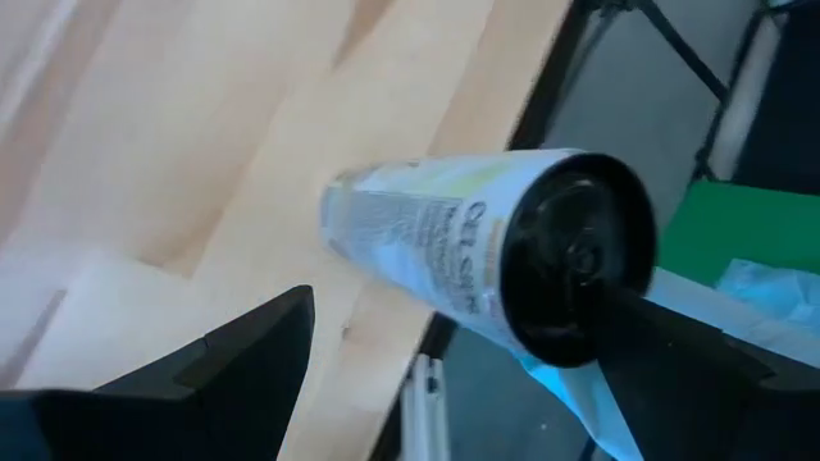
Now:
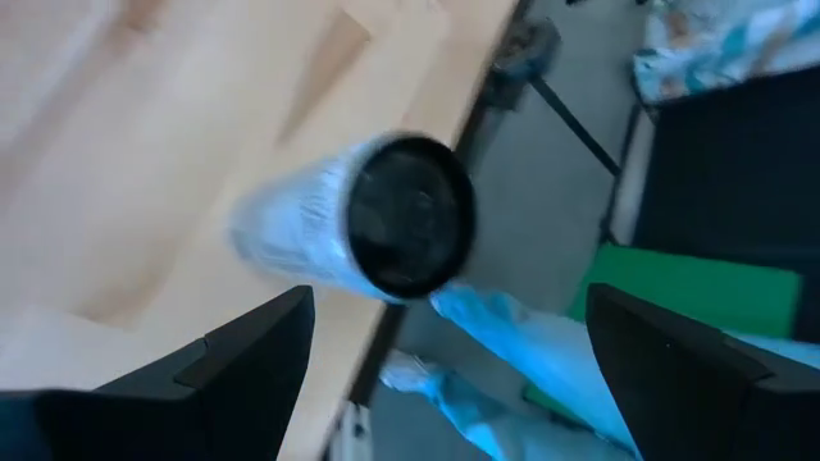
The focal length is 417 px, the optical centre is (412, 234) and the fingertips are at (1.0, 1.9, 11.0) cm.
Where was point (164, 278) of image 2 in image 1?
[215, 225]
